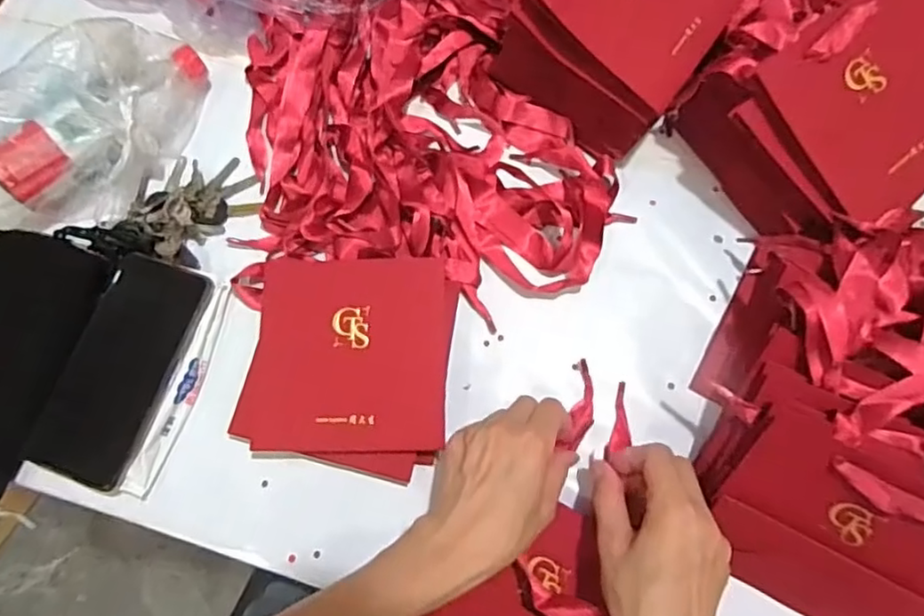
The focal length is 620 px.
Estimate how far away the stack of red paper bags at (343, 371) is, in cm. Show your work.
Endpoints: (229, 423), (445, 423)
Real size ≈ 16.3 cm
Size in the image = 445 - 229 = 216 px
Distance = focal length * real size / size in the image = 620 * 16.3 / 216 = 46.8 cm
